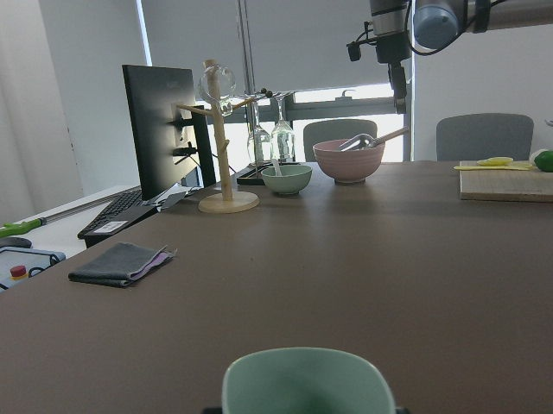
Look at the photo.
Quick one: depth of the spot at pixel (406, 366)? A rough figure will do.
~0.40 m.
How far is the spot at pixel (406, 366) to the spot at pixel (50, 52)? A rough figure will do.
~2.36 m.
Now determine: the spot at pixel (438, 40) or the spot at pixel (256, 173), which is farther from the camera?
The spot at pixel (256, 173).
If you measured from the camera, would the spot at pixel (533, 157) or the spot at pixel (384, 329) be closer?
The spot at pixel (384, 329).
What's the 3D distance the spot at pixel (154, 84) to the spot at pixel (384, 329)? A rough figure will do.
~0.87 m.
